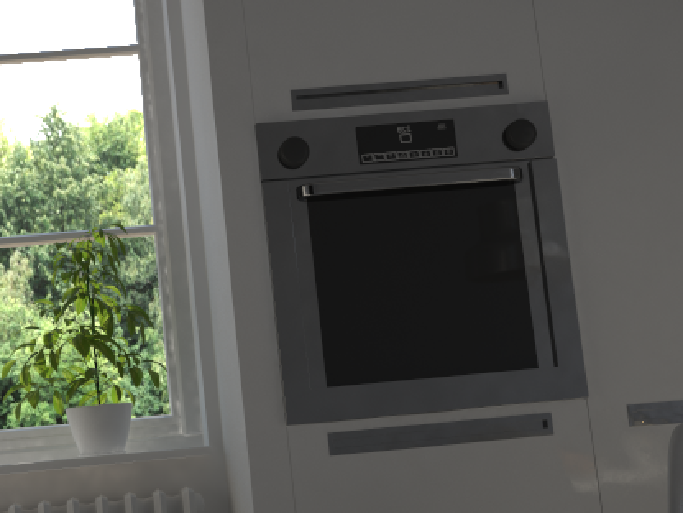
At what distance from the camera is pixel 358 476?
2.89 meters

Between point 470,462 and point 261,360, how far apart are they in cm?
46

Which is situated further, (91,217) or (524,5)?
(91,217)

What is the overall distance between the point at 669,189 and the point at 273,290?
849 mm

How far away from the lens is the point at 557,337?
118 inches

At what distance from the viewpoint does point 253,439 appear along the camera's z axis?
287 centimetres

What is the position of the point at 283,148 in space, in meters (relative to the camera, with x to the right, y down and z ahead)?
(-0.12, -0.22, 2.92)

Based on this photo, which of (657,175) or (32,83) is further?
(32,83)

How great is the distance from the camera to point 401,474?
291 centimetres

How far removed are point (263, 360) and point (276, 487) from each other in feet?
0.81

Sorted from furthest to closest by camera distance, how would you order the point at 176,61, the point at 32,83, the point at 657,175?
the point at 32,83
the point at 176,61
the point at 657,175

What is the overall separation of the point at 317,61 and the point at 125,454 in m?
0.98

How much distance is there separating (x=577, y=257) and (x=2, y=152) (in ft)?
31.4

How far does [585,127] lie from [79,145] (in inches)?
379

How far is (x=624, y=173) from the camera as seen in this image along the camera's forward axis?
3.08 meters

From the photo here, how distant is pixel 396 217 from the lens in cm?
298

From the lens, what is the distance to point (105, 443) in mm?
3270

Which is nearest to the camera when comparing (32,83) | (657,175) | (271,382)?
(271,382)

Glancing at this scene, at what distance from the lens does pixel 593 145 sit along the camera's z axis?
3074mm

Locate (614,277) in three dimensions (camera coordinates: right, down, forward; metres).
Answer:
(0.55, 0.04, 3.04)

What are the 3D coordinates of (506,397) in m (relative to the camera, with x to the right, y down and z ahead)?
(0.32, 0.28, 2.95)

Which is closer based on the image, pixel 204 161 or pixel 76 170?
pixel 204 161

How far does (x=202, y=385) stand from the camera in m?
3.39
